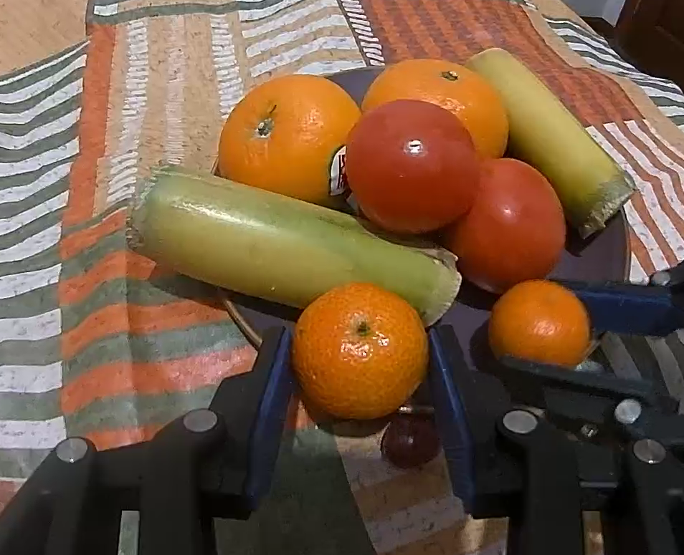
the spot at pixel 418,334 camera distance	11.7 cm
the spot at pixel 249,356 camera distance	16.1 cm
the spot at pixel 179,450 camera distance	7.2 cm
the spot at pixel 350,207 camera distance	16.7 cm
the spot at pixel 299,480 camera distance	14.0 cm
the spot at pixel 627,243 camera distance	17.1 cm
